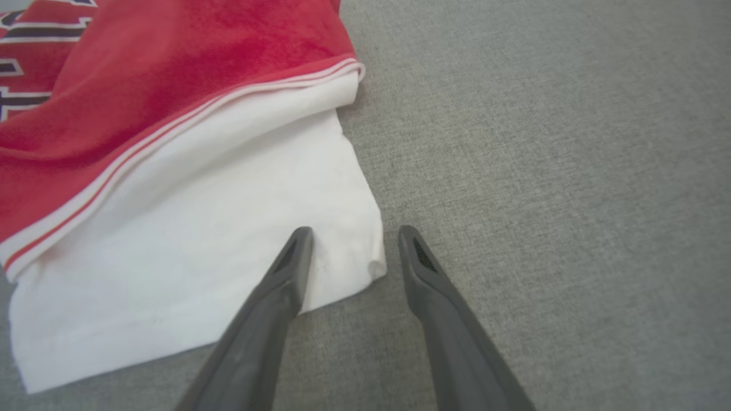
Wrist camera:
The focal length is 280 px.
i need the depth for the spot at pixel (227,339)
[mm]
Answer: 64 millimetres
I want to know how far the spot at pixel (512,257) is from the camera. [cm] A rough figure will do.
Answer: 9 centimetres
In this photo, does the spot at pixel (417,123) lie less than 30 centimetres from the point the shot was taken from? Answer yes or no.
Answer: yes
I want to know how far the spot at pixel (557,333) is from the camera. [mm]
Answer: 81 millimetres
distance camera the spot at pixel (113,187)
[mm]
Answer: 103 millimetres
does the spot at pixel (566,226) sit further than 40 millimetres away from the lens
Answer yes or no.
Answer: yes
